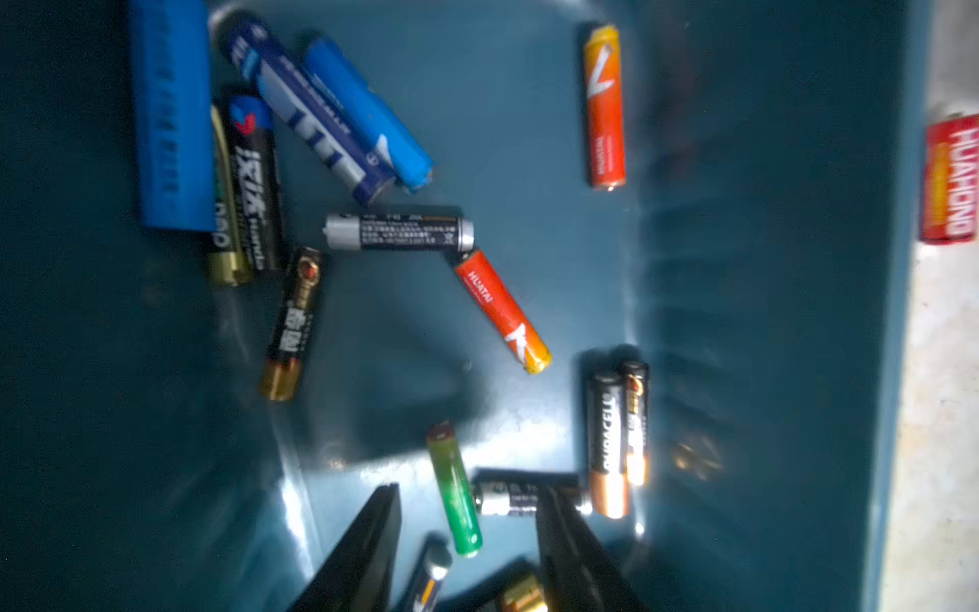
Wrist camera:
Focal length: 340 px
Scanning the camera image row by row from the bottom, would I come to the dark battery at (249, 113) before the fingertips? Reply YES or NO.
NO.

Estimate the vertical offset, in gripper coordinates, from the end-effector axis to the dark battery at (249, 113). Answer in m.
You'd move 0.090 m up.

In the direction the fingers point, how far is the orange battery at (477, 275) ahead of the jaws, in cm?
3.9 cm.

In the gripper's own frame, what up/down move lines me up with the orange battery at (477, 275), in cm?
The gripper should go 4.7 cm up.

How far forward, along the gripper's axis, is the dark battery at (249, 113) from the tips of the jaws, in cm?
That'd be 4.0 cm.

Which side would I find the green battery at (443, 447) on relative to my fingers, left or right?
Pretty sure it's left.

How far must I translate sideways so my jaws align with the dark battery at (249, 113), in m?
Best guess: 0.060 m to the left.

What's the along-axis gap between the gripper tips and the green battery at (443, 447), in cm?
Still 2.0 cm.

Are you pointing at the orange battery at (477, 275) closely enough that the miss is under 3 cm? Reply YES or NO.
NO

